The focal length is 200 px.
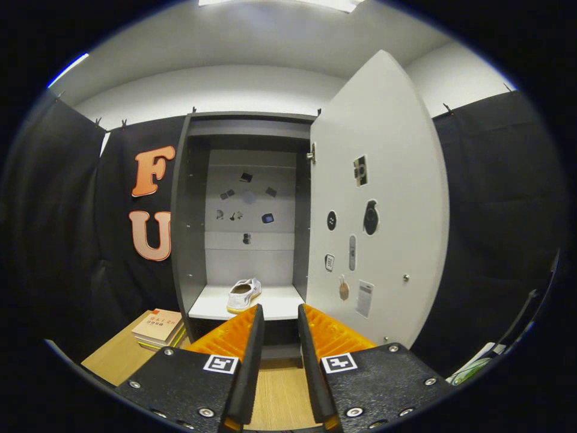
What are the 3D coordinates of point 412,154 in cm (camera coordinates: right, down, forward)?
(12.3, -7.2, 16.0)

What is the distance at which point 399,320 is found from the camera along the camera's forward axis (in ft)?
0.510

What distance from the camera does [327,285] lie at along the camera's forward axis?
0.348 m

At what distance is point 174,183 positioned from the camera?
0.398 meters

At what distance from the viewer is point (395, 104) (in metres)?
0.167

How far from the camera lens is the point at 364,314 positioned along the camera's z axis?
8.62 inches

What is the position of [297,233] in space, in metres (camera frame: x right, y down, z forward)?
(0.033, 0.067, 0.693)

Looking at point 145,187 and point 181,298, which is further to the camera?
point 145,187

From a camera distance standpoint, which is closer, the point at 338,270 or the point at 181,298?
the point at 338,270

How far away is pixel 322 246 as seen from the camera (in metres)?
0.390

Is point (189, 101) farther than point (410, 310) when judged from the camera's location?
Yes

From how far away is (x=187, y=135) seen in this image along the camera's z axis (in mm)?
421

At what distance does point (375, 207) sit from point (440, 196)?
97mm

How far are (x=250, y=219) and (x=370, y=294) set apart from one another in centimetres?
57.5

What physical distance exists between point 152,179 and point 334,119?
91.7cm

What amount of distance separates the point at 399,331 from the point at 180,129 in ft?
3.961

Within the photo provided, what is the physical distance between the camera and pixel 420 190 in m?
0.154

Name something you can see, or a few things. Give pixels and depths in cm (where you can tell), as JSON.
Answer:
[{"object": "white bottom shelf", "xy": [277, 304], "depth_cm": 54.4}, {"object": "wooden floor", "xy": [279, 394]}, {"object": "single white shoe", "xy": [243, 294], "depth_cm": 48.2}, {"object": "shoe cabinet", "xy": [246, 216], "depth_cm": 72.4}]
